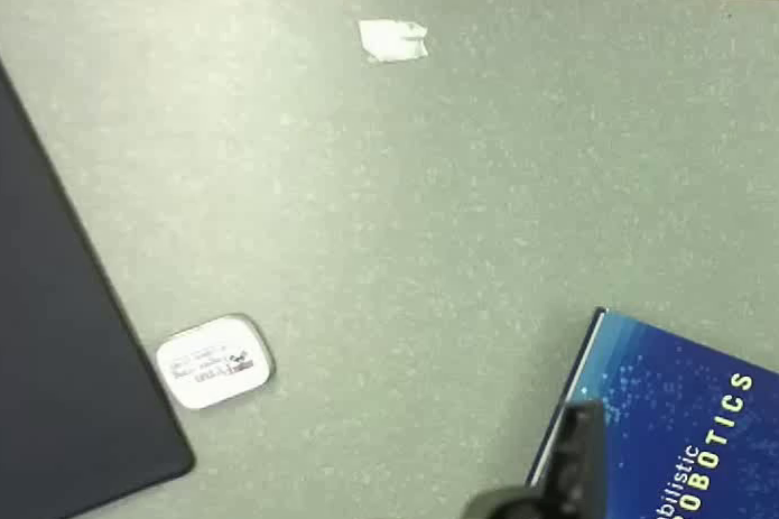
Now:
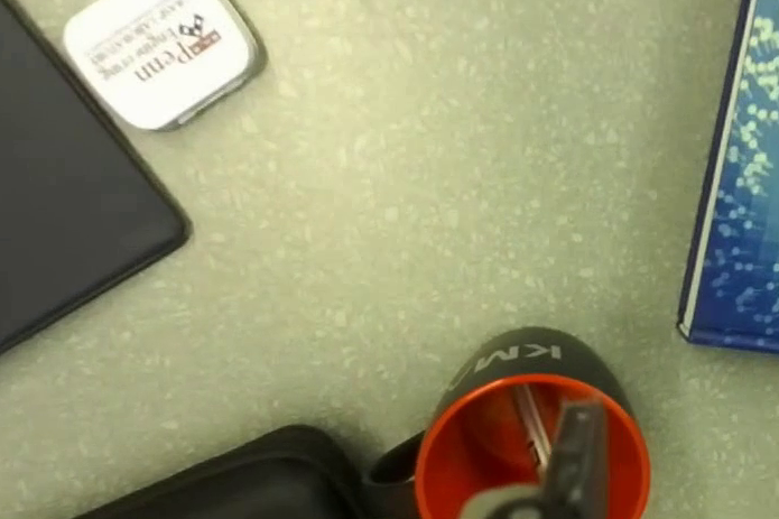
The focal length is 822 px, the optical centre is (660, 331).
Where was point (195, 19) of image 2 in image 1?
[241, 353]
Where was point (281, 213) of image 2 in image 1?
[257, 462]
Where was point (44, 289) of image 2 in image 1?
[87, 491]
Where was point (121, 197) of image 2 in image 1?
[158, 442]
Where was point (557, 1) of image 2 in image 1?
[459, 366]
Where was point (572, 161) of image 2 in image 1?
[449, 454]
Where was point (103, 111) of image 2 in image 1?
[163, 389]
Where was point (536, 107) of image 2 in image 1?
[434, 421]
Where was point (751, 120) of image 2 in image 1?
hidden
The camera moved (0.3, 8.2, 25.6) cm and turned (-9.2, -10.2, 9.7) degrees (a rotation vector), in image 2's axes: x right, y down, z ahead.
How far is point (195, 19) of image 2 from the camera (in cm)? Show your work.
In image 1: (241, 353)
Lens distortion: small
With the camera's turn undone = (241, 353) rotated by (9.2, 10.2, -9.7) degrees = (409, 278)
Parallax in y = 278 - 19 = 259 px
Pixels from centre = 278 - 331 = -53 px
Depth = (focal length * move down - pixels from centre * move ahead) / parallax = (822 * 8.2 - (-53) * 25.6) / 259 = (6740.4 - (-1356.8)) / 259 = 8097.2 / 259 = 31.3 cm
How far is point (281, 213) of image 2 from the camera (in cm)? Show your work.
In image 1: (257, 462)
Lens distortion: small
With the camera's turn undone = (257, 462) rotated by (9.2, 10.2, -9.7) degrees = (445, 374)
Parallax in x = 445 - 281 = 164 px
Pixels from centre = 445 - 660 = -215 px
Depth = (focal length * move right - pixels from centre * move ahead) / parallax = (822 * 0.3 - (-215) * 25.6) / 164 = (246.6 - (-5504)) / 164 = 5750.6 / 164 = 35.1 cm
